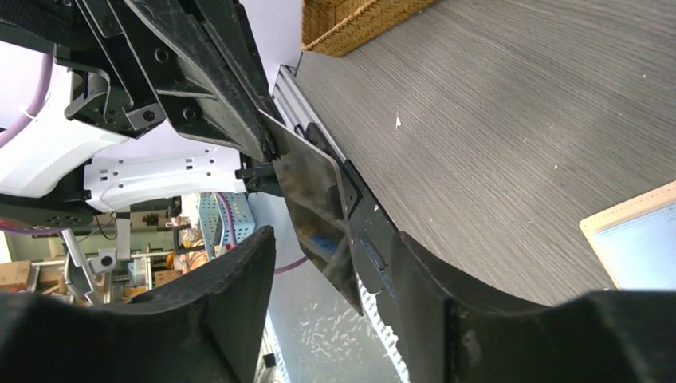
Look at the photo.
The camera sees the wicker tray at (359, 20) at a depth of 41.5 cm.
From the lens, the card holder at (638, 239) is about 21.8 cm away.
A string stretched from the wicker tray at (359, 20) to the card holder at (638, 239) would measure 35.2 cm.
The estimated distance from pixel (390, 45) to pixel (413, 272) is 39.8 cm.
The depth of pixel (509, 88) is 30.3 cm.
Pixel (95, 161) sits 44.3 cm from the camera.
